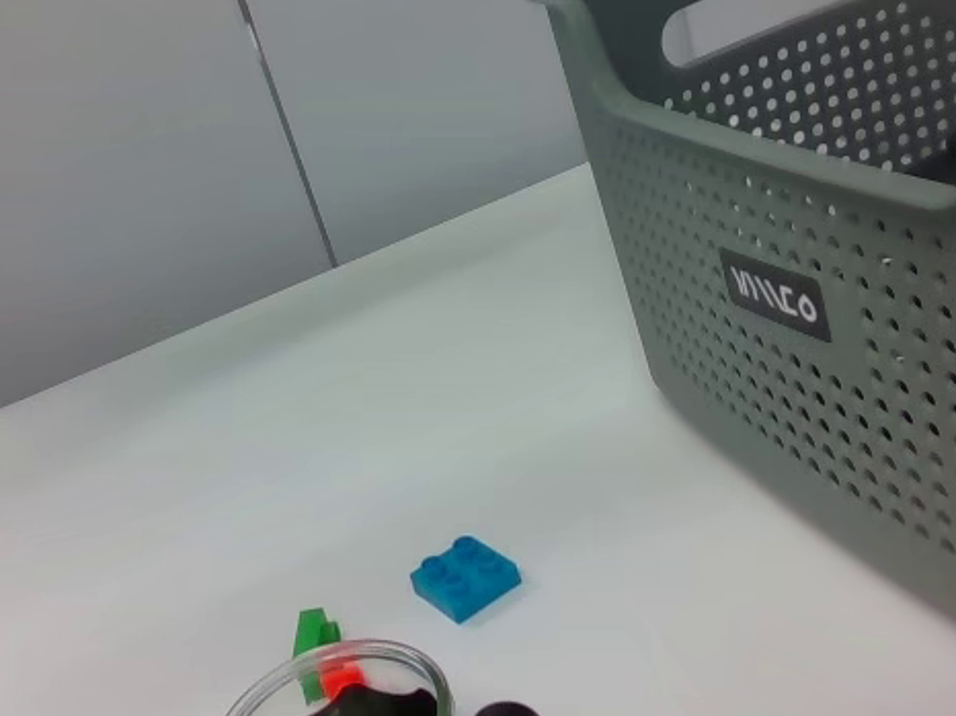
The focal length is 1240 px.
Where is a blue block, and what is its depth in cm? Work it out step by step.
Position in the image: (470, 575)
Edge pixels: (427, 602), (498, 554)
Size in the image = √((498 − 427)² + (602 − 554)²) = 86 px
Actual size ≈ 3.4 cm
Depth = focal length × actual size / size in the image = 1240 × 3.4 / 86 = 49.0 cm
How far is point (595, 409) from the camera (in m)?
0.594
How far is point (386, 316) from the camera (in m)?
0.771
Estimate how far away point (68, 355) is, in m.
0.921
